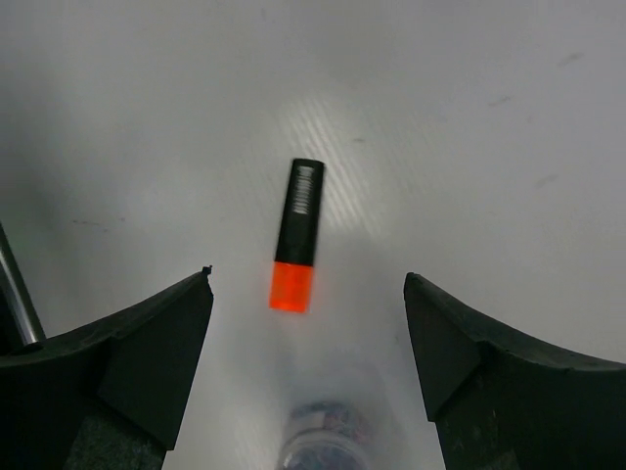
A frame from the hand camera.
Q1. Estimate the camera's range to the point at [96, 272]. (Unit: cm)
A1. 28.1

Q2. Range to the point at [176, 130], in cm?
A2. 27.9

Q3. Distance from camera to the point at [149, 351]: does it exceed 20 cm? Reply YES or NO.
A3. NO

